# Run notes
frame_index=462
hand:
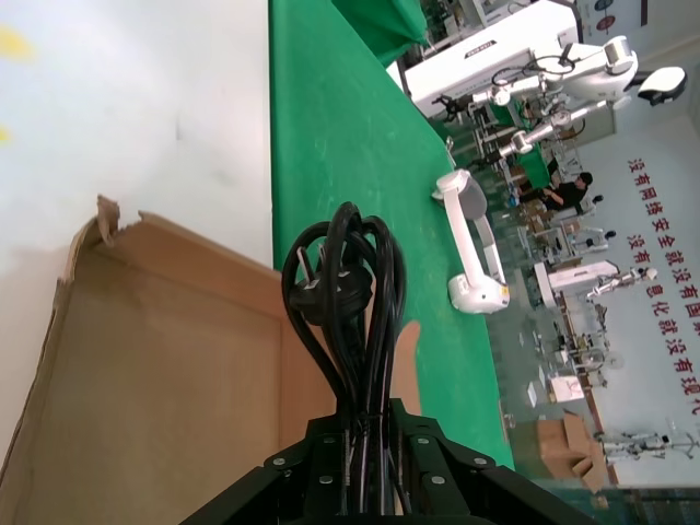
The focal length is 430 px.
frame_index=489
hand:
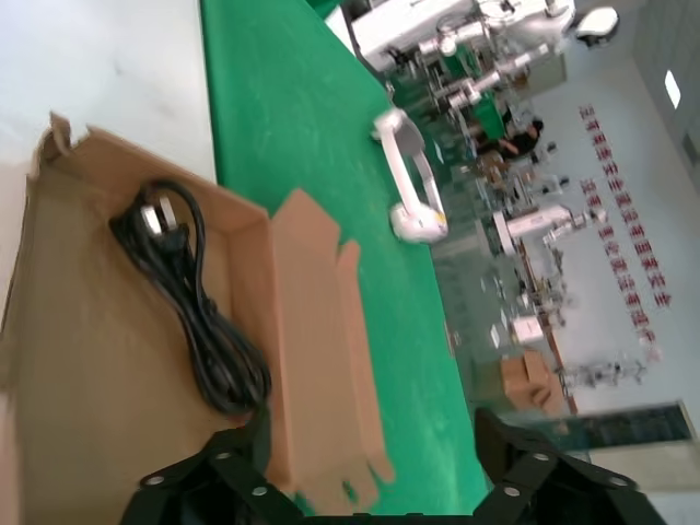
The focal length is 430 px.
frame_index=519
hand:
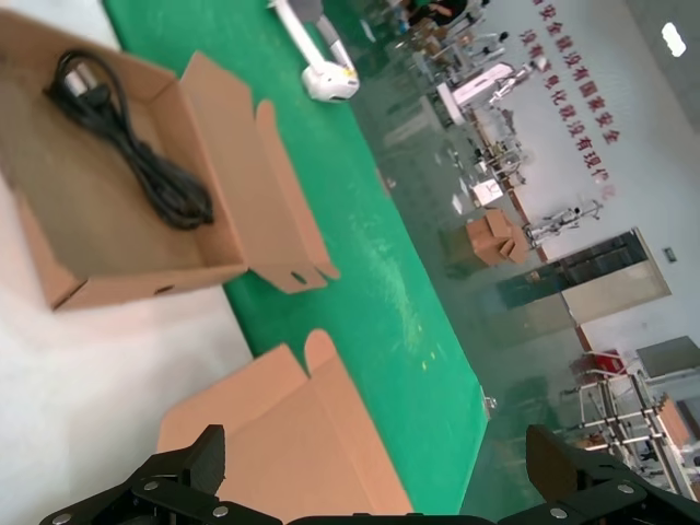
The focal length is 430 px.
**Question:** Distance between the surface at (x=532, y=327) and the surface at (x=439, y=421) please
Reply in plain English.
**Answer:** Just about 4.79 metres.

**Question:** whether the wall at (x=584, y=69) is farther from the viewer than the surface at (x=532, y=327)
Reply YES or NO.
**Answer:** YES

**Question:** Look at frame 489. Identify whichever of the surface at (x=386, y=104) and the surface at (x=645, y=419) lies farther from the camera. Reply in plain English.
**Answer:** That's the surface at (x=645, y=419).

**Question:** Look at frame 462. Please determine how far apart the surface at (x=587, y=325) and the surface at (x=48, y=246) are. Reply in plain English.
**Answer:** Looks like 7.11 metres.

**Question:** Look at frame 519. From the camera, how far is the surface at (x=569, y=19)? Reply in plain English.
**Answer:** About 5.99 metres.

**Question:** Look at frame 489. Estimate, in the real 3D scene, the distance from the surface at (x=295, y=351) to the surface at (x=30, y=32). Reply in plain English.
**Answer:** Estimated: 0.33 metres.

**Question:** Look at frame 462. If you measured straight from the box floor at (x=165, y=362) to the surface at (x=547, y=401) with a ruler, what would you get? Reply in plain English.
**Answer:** approx 5.09 metres

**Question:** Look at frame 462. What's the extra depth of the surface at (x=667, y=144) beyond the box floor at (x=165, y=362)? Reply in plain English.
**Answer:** I'd say 6.01 metres.

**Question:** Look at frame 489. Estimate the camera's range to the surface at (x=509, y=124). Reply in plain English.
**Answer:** The camera is 6.78 metres from the surface at (x=509, y=124).

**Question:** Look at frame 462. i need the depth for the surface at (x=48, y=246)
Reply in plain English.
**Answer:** That's 0.23 metres.

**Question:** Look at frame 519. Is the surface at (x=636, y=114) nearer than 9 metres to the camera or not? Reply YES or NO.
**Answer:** YES

